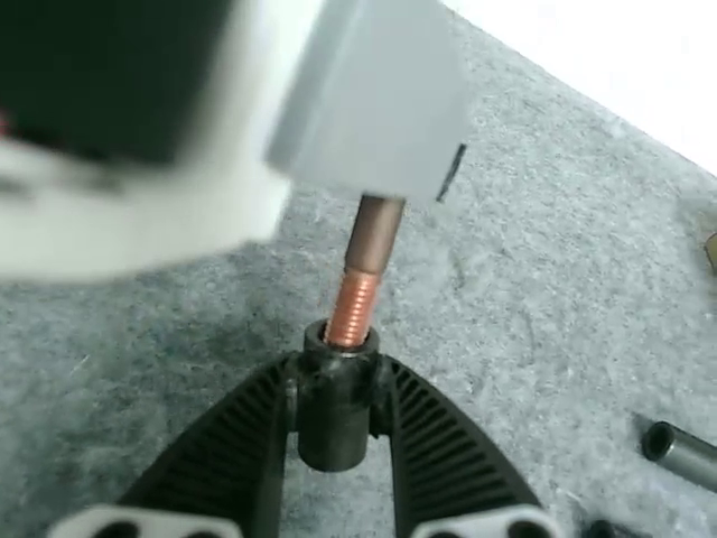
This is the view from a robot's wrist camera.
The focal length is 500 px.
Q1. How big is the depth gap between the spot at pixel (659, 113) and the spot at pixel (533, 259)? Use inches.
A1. 4.4 in

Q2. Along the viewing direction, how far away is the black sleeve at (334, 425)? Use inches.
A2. 4.5 in

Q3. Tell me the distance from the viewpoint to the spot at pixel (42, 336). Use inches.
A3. 6.4 in

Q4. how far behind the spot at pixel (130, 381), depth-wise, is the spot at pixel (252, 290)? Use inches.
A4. 1.4 in

